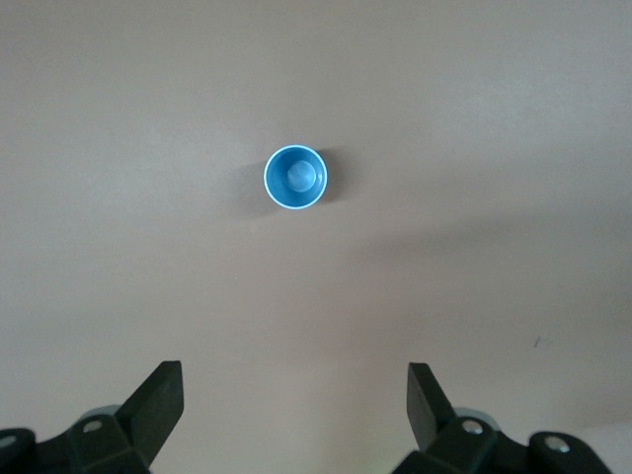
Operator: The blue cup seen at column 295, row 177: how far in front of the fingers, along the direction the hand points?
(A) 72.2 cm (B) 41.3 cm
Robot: B
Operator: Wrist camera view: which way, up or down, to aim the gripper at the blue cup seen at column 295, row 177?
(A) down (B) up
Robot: B
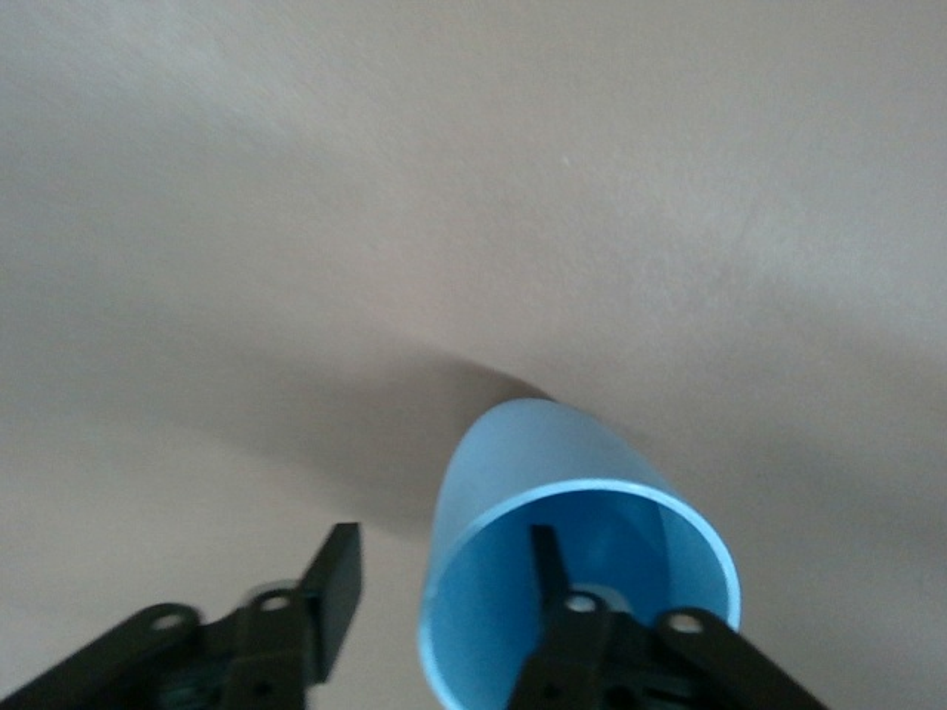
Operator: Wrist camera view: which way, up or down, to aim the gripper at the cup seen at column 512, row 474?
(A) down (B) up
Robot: B
